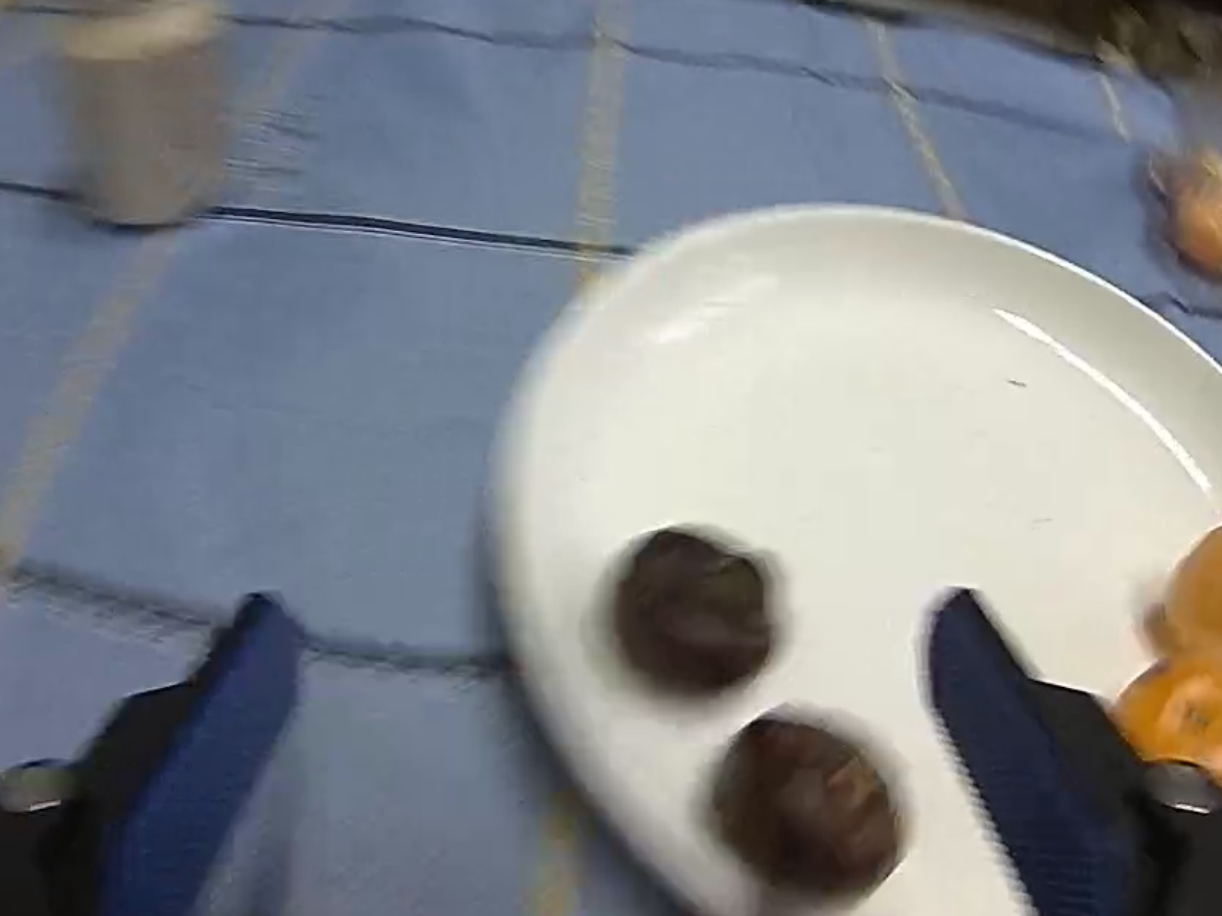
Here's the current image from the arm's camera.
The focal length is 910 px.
the dark brown fruit near (696, 602) depth value: 18.8 cm
grip width for the dark brown fruit near (696, 602): 3.4 cm
distance from camera to the white plate: 27.8 cm
